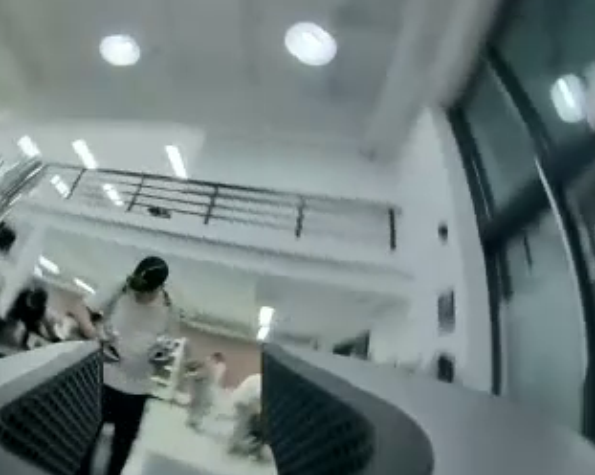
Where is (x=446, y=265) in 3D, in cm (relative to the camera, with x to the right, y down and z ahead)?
(160.6, 30.7, 324.0)

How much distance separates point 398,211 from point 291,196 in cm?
166.2

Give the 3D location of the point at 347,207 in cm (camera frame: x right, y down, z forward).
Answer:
(76.5, -44.2, 465.2)

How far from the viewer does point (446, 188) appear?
3446 millimetres

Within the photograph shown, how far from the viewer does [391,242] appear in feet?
14.611

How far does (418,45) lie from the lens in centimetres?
340.5

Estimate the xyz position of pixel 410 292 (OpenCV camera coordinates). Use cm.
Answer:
(146.0, 69.4, 392.7)

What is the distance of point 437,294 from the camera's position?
3313 millimetres

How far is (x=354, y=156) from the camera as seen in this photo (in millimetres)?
5272

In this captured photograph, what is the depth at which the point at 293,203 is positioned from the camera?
456.9 cm

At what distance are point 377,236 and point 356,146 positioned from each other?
176.5 cm

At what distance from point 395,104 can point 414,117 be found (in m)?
0.394

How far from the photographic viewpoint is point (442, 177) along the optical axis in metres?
3.547

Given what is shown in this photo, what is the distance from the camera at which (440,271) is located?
332.9 centimetres

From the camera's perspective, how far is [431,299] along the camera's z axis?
341.2 cm
